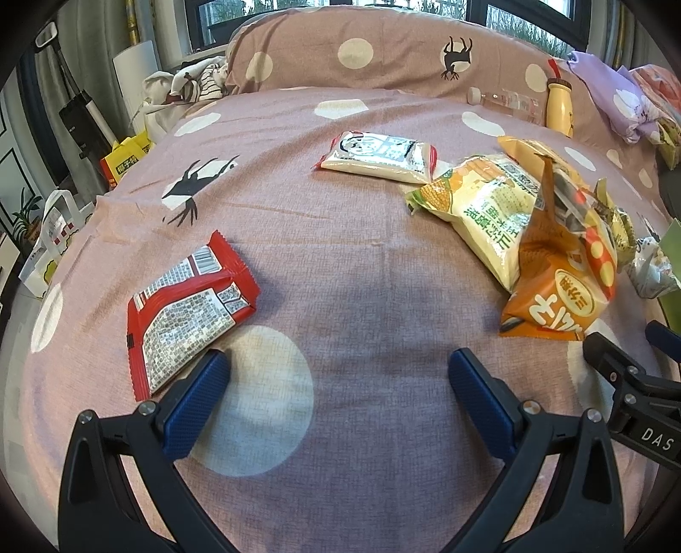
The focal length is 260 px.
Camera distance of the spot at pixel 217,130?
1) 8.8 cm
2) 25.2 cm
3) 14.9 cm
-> 2
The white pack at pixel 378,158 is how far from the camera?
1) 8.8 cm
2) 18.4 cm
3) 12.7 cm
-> 2
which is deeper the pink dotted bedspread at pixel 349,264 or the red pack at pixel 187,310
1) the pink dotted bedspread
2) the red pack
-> 1
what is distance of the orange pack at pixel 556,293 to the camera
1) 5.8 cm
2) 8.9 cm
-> 2
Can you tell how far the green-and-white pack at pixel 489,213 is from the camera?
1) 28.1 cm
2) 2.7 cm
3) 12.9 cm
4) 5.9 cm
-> 3
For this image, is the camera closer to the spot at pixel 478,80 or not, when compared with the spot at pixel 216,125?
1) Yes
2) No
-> 2
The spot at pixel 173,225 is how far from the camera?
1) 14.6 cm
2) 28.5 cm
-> 1
